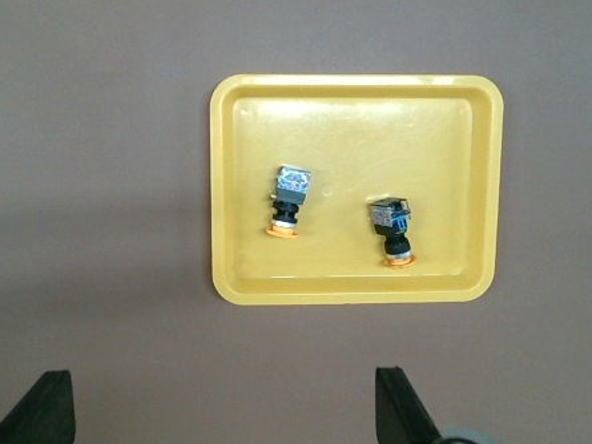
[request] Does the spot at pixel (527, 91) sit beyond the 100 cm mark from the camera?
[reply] No
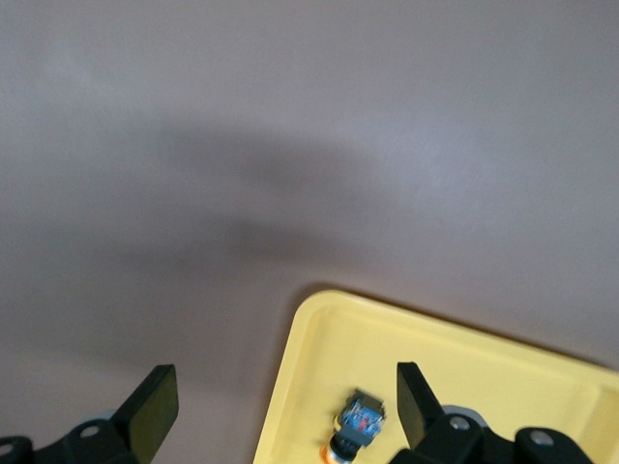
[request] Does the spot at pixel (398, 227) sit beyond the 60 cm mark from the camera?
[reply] No
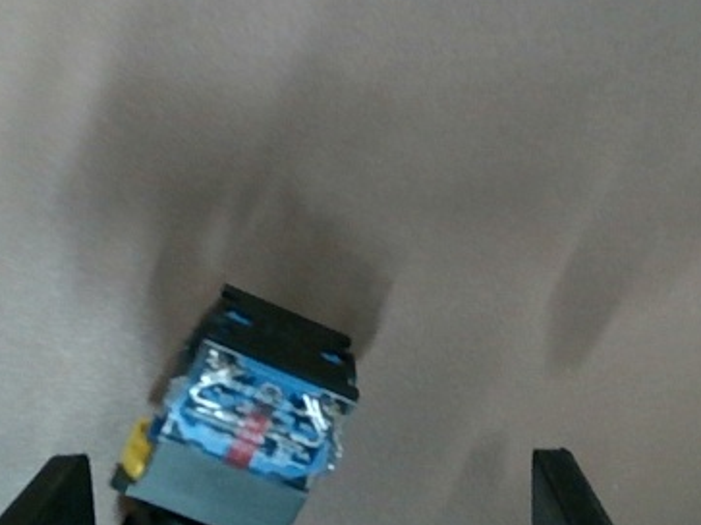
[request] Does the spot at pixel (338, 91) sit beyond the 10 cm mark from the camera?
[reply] Yes
